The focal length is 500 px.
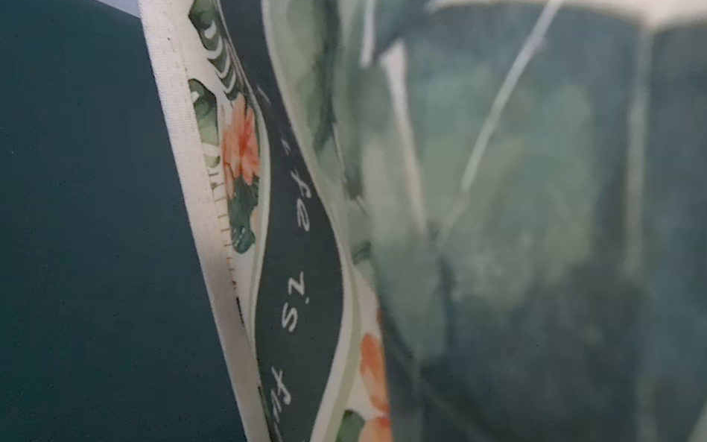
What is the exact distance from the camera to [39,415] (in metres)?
0.295

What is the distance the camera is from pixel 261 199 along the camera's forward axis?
0.165 m

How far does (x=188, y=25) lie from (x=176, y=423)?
22.0 cm

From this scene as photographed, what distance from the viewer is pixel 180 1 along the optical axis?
0.613 feet

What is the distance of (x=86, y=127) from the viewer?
1.473ft

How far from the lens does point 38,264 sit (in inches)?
13.97

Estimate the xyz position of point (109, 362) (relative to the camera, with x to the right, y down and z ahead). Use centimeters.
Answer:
(-14.3, 8.2, 32.6)

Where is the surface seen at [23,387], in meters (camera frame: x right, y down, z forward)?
(-0.176, 0.088, 0.302)

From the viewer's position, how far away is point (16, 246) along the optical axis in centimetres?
35.9

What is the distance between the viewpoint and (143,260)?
38.4 cm

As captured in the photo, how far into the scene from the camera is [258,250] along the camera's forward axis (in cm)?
17.6

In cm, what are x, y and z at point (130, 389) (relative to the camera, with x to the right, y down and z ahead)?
(-13.0, 9.6, 31.9)

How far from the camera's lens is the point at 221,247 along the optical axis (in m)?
0.202
